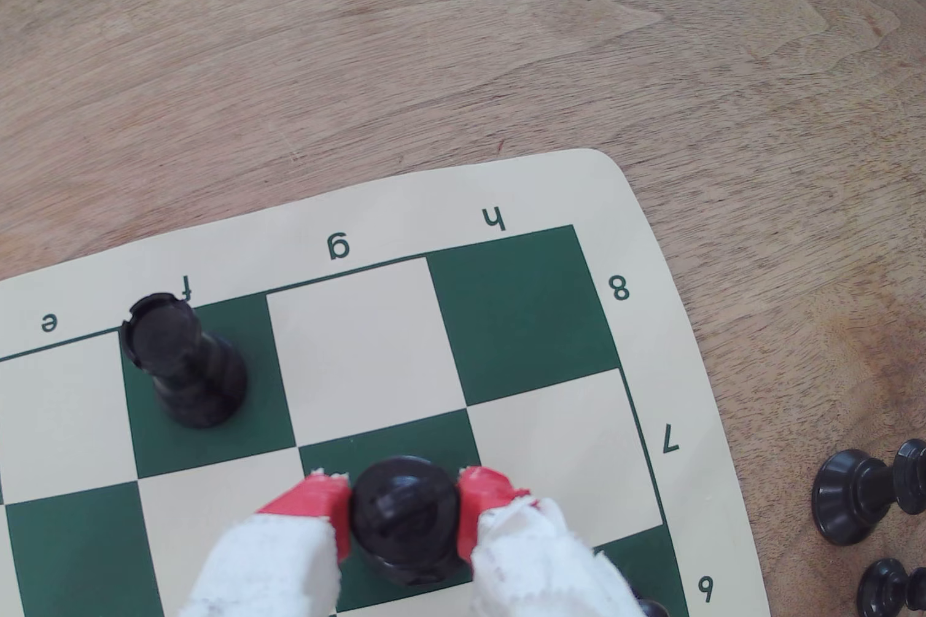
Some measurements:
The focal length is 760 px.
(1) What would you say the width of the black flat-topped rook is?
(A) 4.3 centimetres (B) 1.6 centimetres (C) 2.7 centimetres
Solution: B
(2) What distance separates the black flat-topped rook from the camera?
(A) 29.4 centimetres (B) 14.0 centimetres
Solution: B
